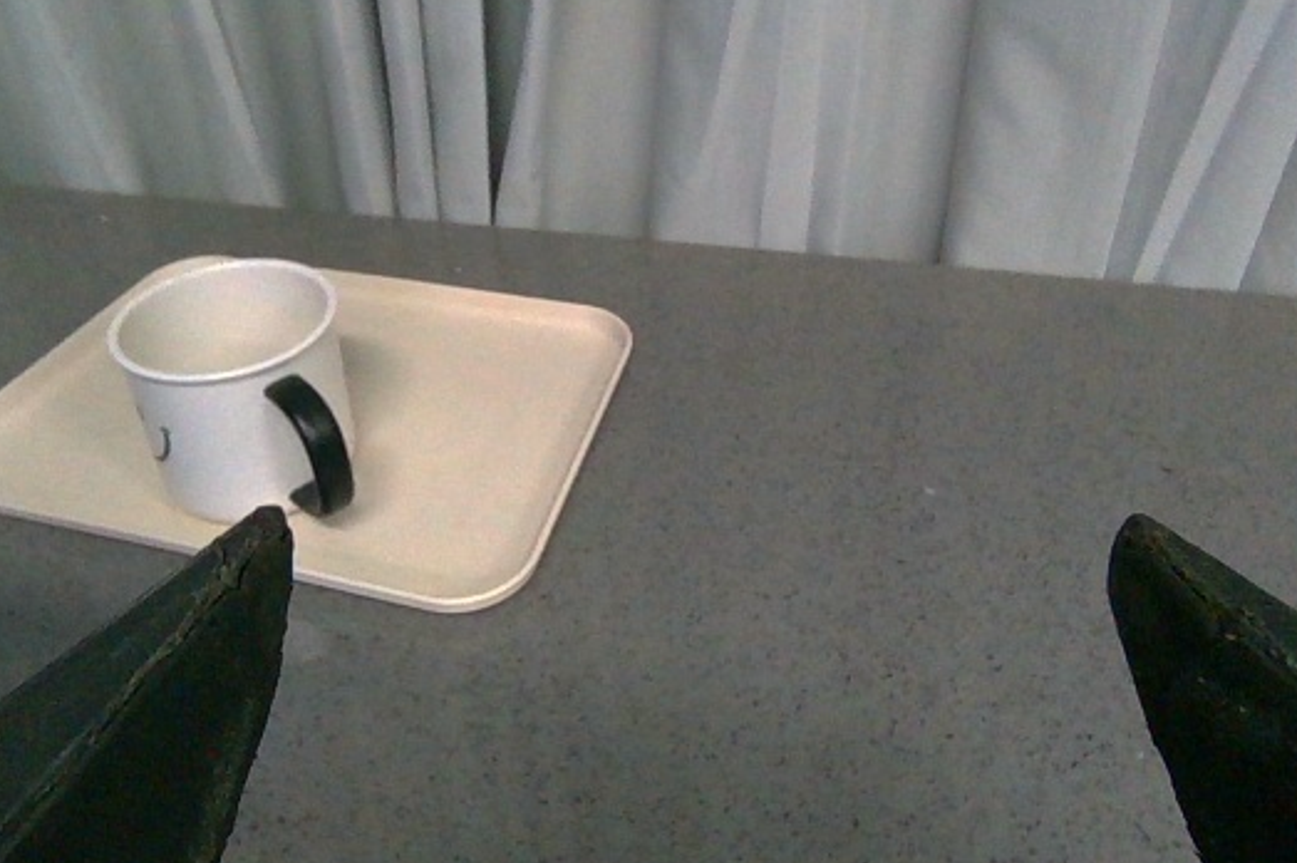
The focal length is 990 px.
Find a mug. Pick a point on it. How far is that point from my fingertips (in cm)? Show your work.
Where the fingertips would meet: at (698, 541), depth ≈ 10.0 cm
Mug: at (219, 412), depth ≈ 39.7 cm
Forward = object depth - fingertip depth = 39.7 - 10.0 = 29.7 cm
Right of the fingertips ≈ -17.0 cm
Down from the fingertips ≈ 1.5 cm
Total distance = sqrt(forward^2 + right^2 + down^2) = sqrt(29.7^2 + (-17.0)^2 + 1.5^2) = 34.3 cm
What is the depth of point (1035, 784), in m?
0.334
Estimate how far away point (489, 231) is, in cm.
69.4
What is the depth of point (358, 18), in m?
0.631
